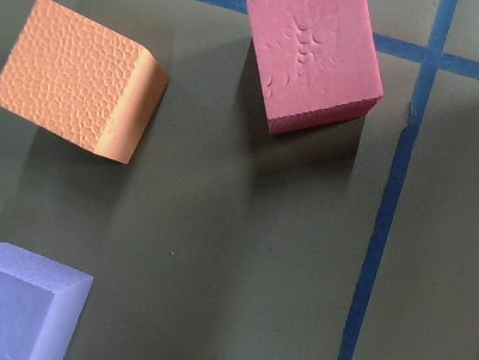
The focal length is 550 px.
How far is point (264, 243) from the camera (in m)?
0.337
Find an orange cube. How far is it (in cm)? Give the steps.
Pixel: (77, 79)
Endpoints: (13, 46), (151, 115)
Apparent size = √((151 − 13)² + (115 − 46)²) = 154 px
Actual size ≈ 7.9 cm
Distance = focal length × actual size / apparent size = 550 × 7.9 / 154 = 28.2 cm
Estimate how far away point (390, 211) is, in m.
0.335
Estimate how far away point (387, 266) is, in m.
0.336
